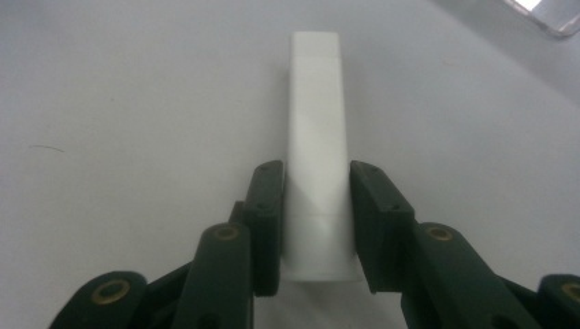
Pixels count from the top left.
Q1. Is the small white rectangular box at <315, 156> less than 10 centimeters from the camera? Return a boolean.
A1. true

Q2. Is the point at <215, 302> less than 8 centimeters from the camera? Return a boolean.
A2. true

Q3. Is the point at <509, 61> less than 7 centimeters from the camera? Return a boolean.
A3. false

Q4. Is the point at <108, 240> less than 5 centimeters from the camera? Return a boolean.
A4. false

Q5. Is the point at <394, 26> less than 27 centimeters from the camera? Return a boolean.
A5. true

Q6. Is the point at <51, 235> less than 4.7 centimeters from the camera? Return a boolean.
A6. false

